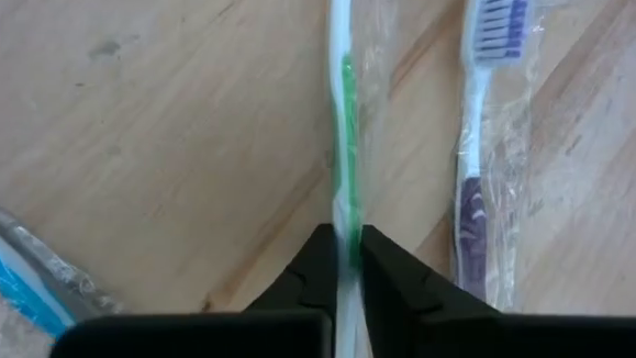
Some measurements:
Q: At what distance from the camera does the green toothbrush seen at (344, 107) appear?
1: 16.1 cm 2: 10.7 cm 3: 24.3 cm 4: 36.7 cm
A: 2
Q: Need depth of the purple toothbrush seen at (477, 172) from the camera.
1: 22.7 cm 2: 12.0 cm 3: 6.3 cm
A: 2
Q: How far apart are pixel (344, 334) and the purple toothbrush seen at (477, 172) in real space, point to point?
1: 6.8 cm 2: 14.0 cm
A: 1
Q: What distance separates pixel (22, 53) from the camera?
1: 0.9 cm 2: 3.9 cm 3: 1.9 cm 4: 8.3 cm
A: 4
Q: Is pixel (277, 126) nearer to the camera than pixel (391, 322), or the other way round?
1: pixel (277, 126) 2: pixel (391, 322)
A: 2
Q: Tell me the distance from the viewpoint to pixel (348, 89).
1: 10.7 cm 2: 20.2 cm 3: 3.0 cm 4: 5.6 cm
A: 1
